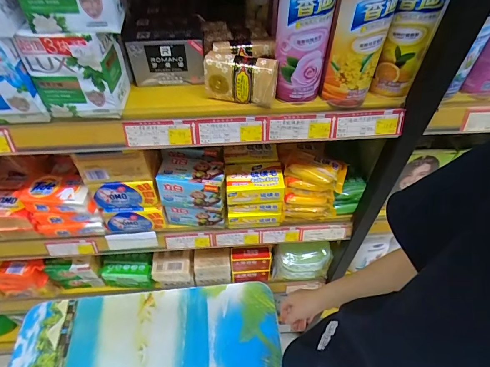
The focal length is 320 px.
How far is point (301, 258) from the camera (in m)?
0.799
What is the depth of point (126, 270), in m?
0.785
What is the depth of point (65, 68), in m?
0.360
